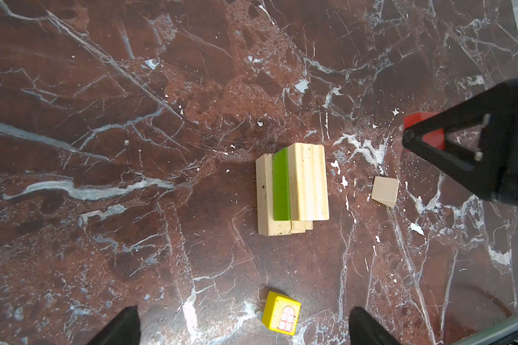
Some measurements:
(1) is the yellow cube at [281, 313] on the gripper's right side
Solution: yep
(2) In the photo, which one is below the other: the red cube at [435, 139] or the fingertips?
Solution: the fingertips
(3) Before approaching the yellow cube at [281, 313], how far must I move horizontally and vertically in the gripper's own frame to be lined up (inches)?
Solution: right by 1.4in, down by 4.7in
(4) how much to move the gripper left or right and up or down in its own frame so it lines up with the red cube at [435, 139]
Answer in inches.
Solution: right by 6.5in, up by 1.2in
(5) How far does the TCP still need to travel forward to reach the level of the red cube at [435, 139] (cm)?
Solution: ~13.7cm
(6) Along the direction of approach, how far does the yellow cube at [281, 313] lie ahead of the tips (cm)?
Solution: ~9.4cm
